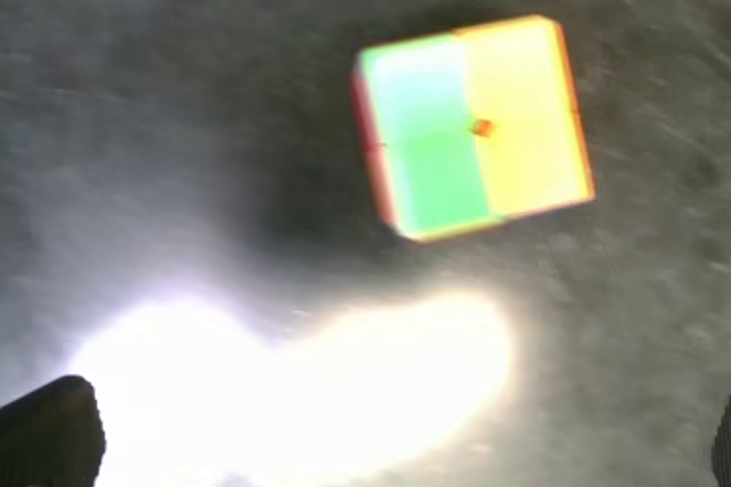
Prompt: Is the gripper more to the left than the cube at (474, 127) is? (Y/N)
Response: Y

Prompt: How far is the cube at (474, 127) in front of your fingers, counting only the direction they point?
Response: 0.087 m

